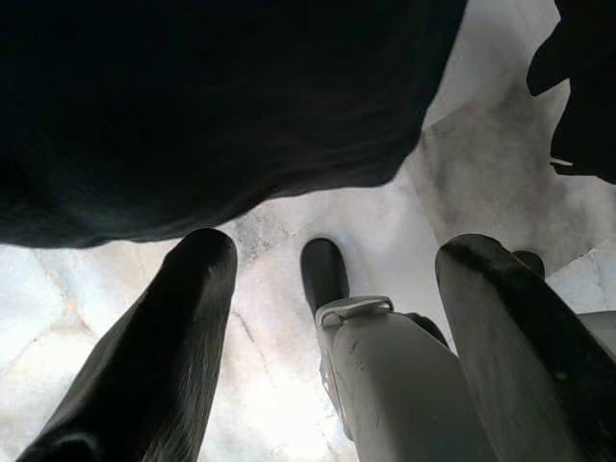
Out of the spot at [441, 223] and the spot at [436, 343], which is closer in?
the spot at [436, 343]
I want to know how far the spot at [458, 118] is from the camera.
61.9 cm
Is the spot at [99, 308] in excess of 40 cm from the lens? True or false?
true
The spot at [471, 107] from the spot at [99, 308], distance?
67.0 cm
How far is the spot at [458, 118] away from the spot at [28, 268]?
72.1 cm
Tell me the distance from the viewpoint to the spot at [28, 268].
61.4 cm
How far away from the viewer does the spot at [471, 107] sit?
61.8 cm
